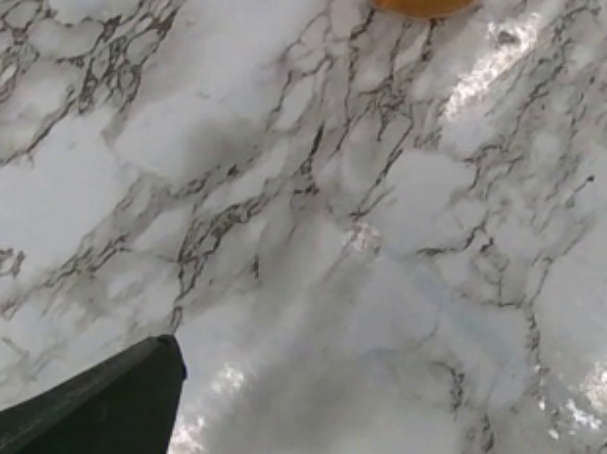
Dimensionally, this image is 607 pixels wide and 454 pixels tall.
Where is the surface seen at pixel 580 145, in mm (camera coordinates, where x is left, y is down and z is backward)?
(-108, -32, -289)

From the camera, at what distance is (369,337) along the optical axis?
27.5 cm

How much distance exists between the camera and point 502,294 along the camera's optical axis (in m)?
0.28

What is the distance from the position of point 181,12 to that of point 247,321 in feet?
0.39

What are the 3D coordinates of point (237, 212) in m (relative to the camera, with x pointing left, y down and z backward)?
(0.023, -0.005, -0.285)

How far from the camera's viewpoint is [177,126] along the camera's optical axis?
292 mm

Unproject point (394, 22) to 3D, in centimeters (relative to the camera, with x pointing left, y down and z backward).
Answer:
(-3.6, -7.9, -30.0)

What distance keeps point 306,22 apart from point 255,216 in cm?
7.8

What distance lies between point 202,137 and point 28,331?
90 mm

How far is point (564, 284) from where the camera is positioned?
0.912 feet

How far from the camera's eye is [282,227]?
284 millimetres

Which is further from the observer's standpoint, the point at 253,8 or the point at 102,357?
the point at 253,8

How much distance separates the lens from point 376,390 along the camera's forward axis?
10.68 inches

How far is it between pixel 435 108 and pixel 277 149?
62 mm

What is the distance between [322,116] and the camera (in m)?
0.29

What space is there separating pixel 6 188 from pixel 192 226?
0.07 m

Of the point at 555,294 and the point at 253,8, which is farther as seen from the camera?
the point at 253,8

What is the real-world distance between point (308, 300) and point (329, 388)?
0.03 meters

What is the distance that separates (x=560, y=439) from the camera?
0.27 meters

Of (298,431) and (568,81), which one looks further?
(568,81)

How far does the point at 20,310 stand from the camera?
279 mm
